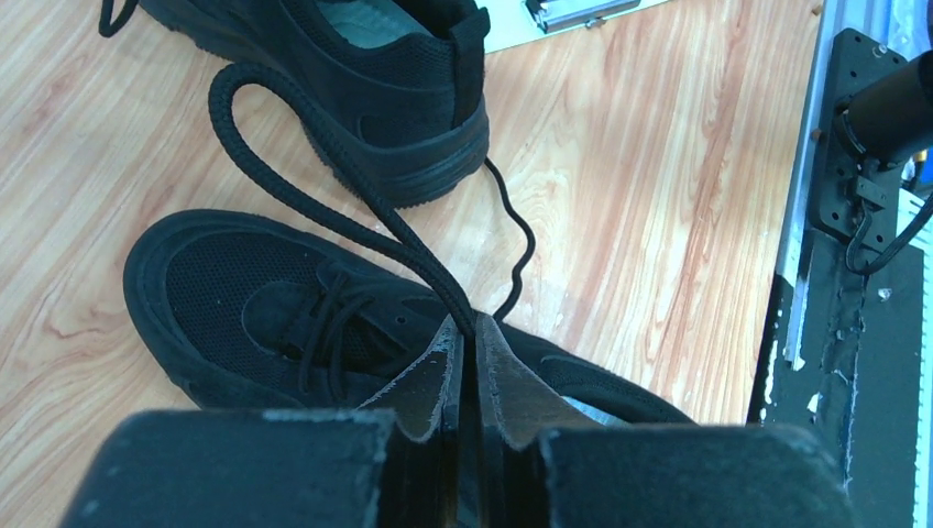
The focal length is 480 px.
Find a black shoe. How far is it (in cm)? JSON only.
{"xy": [380, 57], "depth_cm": 19.3}
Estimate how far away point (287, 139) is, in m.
0.28
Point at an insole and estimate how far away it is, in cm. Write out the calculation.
Pixel: (371, 22)
Edges: (331, 24), (419, 24)
Span in pixels = 419 - 331 = 88 px
Physical span ≈ 3.9 cm
Depth = focal length × physical span / span in pixels = 480 × 3.9 / 88 = 21.3 cm
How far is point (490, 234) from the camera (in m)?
0.29
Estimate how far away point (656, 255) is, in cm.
31.3
